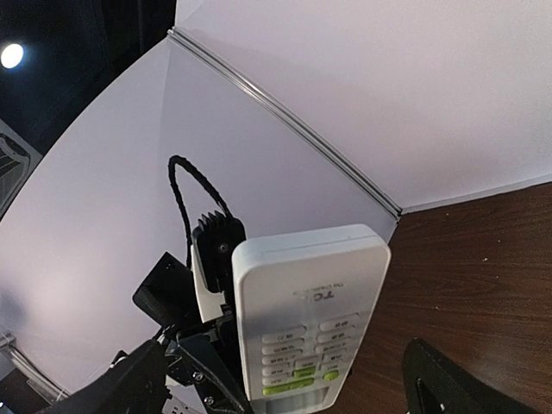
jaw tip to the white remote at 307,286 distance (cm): 2.9
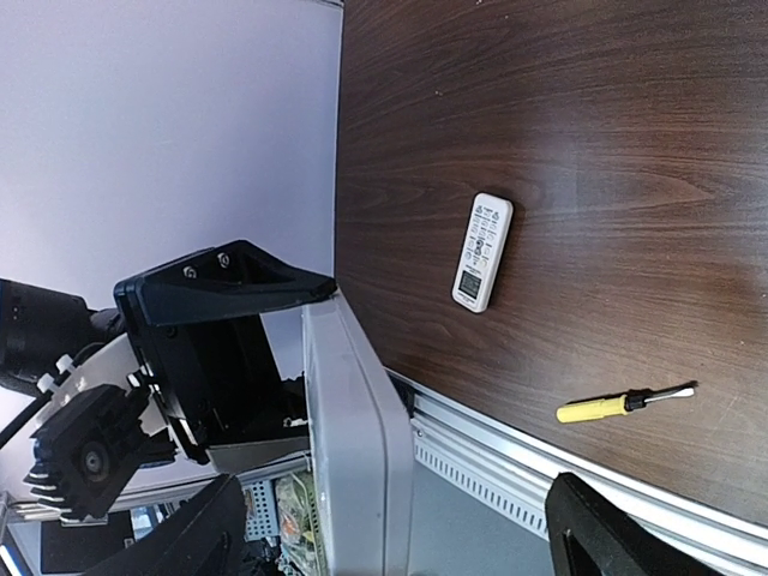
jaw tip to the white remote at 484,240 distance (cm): 37.7
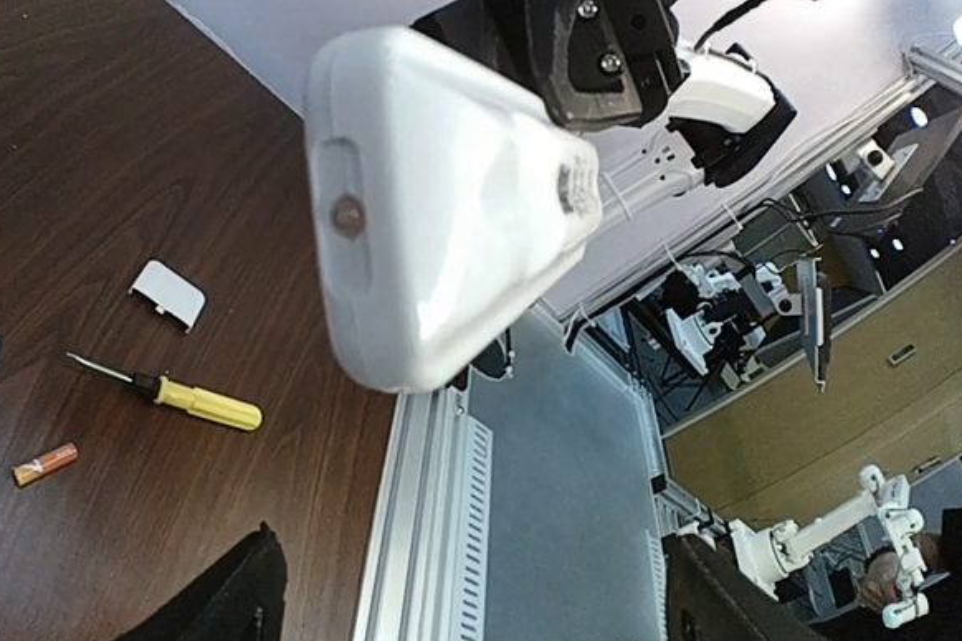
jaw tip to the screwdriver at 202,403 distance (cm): 31.0
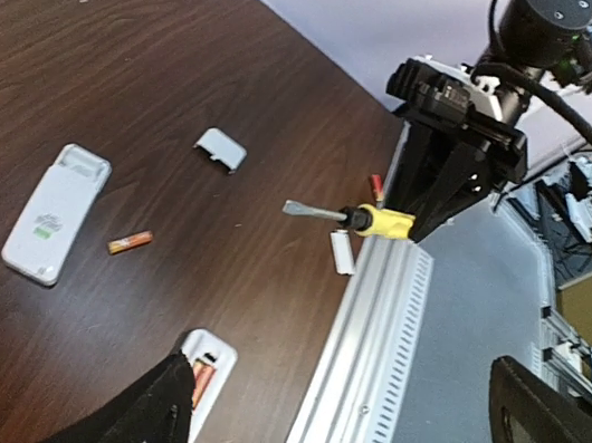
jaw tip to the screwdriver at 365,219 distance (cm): 13.5
